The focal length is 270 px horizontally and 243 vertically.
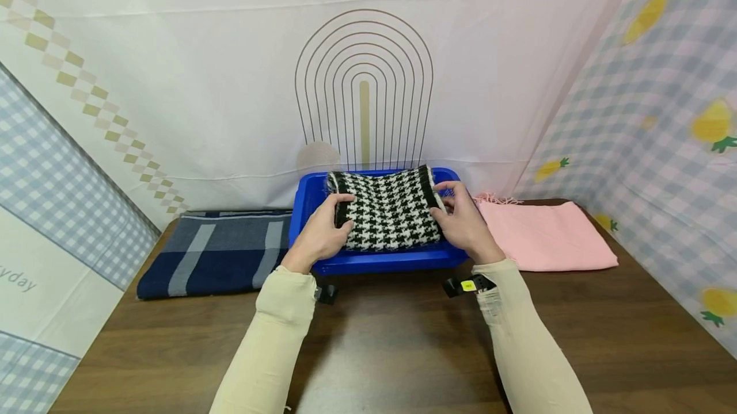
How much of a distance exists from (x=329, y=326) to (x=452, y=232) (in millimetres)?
268

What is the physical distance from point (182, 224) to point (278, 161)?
0.271 meters

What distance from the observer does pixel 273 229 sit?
1.945 ft

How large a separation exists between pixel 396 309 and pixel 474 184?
0.373 metres

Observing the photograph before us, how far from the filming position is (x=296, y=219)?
0.511 meters

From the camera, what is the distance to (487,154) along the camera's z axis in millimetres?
592

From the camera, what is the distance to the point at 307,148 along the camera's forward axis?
55.9cm

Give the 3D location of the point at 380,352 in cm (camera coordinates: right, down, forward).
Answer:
(2.3, 25.1, 42.7)

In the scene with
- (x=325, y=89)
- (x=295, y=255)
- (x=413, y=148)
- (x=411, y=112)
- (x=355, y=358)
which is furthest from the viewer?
(x=413, y=148)

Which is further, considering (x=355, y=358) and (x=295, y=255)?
(x=355, y=358)

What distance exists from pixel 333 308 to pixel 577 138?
2.030 ft

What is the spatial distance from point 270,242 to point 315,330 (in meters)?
0.216

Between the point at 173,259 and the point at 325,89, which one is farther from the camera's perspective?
the point at 173,259

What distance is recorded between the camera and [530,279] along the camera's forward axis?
0.521 metres

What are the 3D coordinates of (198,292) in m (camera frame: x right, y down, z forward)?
(-0.302, 0.169, 0.494)

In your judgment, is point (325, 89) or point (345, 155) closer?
point (325, 89)

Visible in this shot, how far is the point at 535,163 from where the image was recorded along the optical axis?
0.611m

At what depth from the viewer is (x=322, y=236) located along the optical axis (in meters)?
0.379

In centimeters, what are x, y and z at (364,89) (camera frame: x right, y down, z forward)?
(-0.3, -23.3, 49.2)

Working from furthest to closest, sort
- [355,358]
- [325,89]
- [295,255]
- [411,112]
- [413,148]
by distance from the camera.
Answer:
[413,148] → [411,112] → [325,89] → [355,358] → [295,255]

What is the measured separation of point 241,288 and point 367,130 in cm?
41.0

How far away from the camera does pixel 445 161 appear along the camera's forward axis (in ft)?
2.020

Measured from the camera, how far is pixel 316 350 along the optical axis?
43.4 centimetres
